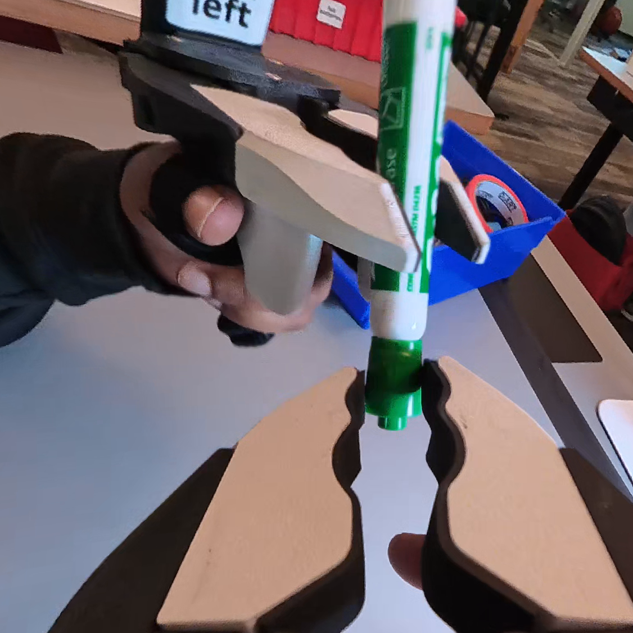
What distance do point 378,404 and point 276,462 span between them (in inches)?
1.88

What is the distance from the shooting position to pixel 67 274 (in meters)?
0.287

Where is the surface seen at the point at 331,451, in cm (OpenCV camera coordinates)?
(0.3, 2.8, 9.1)

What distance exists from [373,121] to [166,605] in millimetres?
173

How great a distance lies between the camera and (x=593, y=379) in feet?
1.574

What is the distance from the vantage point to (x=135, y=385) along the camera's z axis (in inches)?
14.43

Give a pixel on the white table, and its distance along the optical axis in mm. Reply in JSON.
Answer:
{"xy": [35, 445], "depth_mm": 320}

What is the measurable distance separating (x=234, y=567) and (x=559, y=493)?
0.057 metres

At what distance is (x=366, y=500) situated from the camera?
0.325 m

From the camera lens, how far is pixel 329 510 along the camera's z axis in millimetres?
76

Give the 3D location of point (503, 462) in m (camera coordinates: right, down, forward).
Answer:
(0.037, 0.029, 0.081)

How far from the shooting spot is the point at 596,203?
1741 millimetres

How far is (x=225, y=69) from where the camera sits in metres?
0.175

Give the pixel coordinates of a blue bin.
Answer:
(496, 240)

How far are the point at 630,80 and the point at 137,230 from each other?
7.543 ft

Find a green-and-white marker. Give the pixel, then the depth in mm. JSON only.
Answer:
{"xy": [414, 124], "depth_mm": 119}

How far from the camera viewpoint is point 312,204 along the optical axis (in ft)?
0.400
